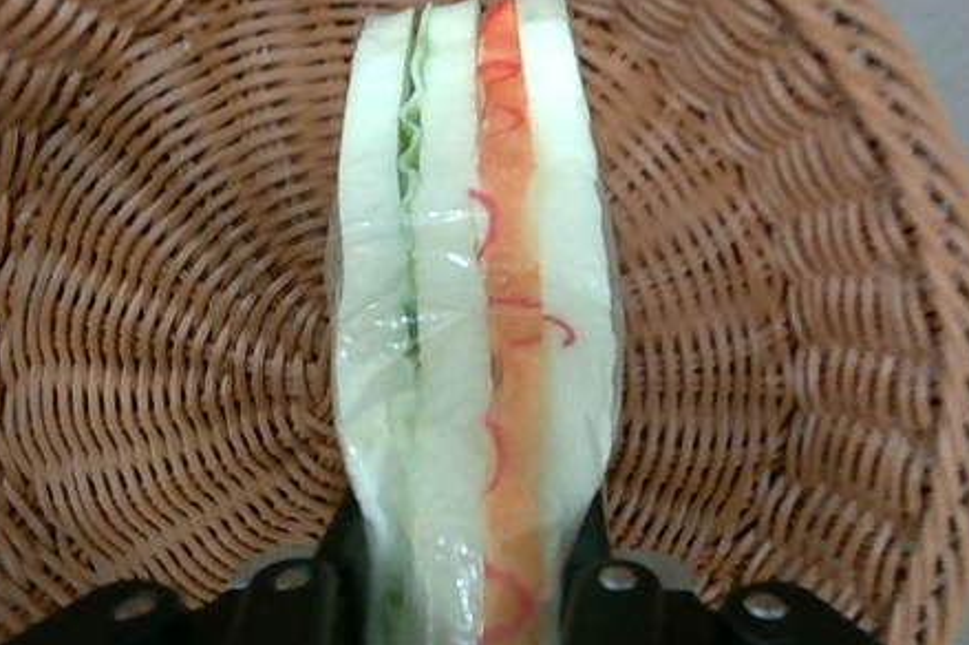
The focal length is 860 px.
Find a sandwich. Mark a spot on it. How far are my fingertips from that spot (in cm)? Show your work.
Where the fingertips would meet: at (481, 511), depth: about 16.3 cm
Sandwich: at (473, 336), depth: about 14.0 cm
Ahead = object depth - fingertip depth = 14.0 - 16.3 = -2.3 cm
Right of the fingertips: about 0.1 cm
Down from the fingertips: about -3.6 cm
Straight-line distance = sqrt(ahead^2 + right^2 + down^2) = sqrt((-2.3)^2 + 0.1^2 + (-3.6)^2) = 4.3 cm
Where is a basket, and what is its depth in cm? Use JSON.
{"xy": [98, 248], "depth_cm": 22.8}
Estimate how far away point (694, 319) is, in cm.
23.1
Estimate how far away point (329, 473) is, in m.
0.237
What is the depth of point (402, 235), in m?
0.145
